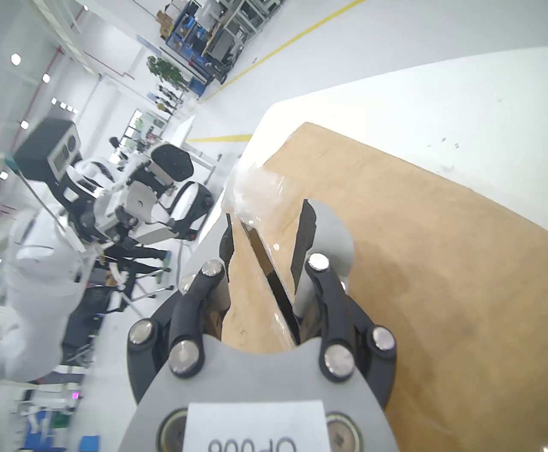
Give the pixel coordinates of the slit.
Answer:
(263,261)

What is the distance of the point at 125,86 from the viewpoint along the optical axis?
574.8 centimetres

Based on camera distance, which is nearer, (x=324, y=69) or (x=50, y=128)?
(x=50, y=128)

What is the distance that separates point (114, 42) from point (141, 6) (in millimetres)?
1526

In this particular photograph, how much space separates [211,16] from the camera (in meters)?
3.916

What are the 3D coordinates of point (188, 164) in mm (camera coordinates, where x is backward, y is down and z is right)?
(-282, -76, -109)

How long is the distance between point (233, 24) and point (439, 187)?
5748mm

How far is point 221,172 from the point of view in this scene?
2503mm

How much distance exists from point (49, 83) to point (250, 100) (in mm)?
6264

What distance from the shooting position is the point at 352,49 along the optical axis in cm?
151.2

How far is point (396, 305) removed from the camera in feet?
0.336

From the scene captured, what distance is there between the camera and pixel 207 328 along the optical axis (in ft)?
0.223

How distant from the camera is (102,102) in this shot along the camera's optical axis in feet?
18.331

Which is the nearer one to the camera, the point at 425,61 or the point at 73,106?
the point at 425,61

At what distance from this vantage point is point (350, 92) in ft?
1.442

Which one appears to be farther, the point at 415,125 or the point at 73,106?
the point at 73,106

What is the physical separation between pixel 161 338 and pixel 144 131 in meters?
7.358

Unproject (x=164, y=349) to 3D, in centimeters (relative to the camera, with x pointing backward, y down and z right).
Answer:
(-6.4, 4.1, -3.3)
